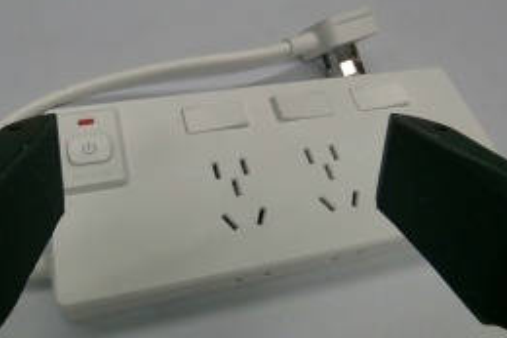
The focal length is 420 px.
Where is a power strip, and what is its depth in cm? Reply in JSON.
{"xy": [219, 180], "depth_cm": 18.0}
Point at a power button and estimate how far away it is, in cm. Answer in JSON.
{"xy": [88, 147], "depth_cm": 17.9}
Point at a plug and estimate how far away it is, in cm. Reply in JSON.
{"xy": [346, 28], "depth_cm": 22.3}
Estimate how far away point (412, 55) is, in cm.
26.5
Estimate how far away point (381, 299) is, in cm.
18.8
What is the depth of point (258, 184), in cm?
18.1
